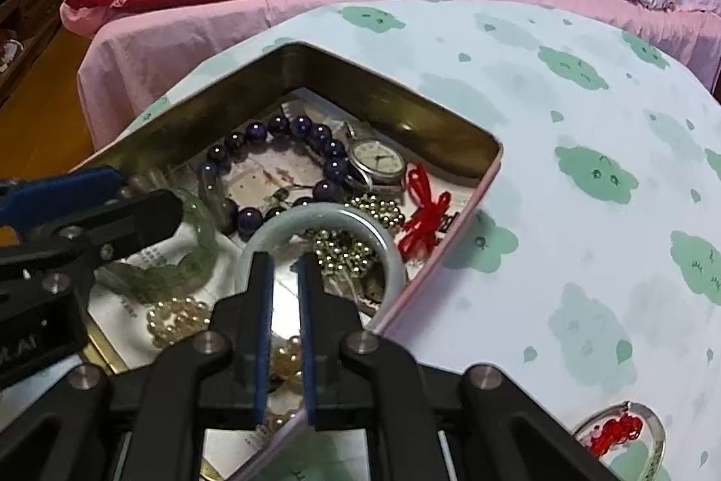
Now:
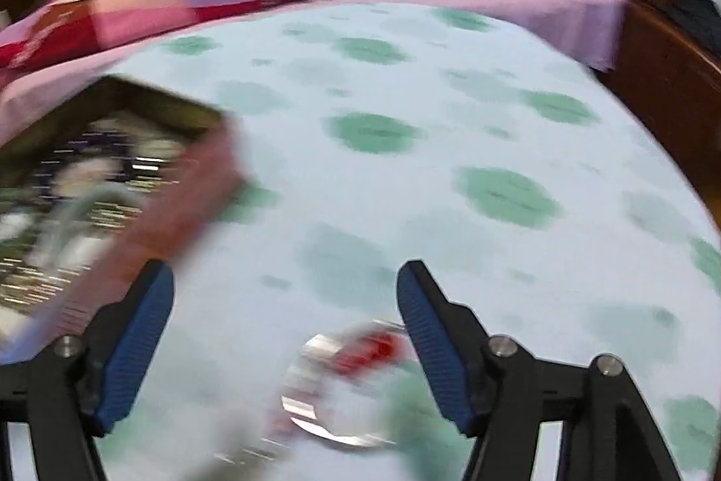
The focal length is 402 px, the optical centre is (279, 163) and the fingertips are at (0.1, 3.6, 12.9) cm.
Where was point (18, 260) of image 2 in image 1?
[181, 297]
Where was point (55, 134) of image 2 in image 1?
[214, 109]
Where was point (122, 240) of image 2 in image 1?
[400, 303]
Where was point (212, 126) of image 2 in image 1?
[447, 138]
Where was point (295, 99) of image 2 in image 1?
[509, 113]
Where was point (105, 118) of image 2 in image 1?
[288, 98]
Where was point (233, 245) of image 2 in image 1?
[474, 298]
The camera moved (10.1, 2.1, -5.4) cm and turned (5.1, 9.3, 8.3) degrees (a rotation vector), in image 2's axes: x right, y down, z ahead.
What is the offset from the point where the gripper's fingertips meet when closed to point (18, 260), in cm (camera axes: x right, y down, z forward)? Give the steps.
In image 1: (181, 297)
Lens distortion: too large to triangulate
Depth ≈ 21.1 cm
Right of the camera ≈ -16.6 cm
Down from the camera ≈ 6.2 cm
Offset = (right, down, depth) - fingertips = (-16.6, 6.2, 21.1) - (0.1, 3.6, 12.9) = (-16.7, 2.6, 8.2) cm
Between the fingers? no
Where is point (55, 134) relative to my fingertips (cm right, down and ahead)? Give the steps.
In image 1: (214, 109)
Lens distortion: too large to triangulate
Depth ≈ 28.1 cm
Right of the camera ≈ -17.7 cm
Down from the camera ≈ -2.3 cm
Offset = (right, down, depth) - fingertips = (-17.7, -2.3, 28.1) - (0.1, 3.6, 12.9) = (-17.8, -5.9, 15.2) cm
Between the fingers? no
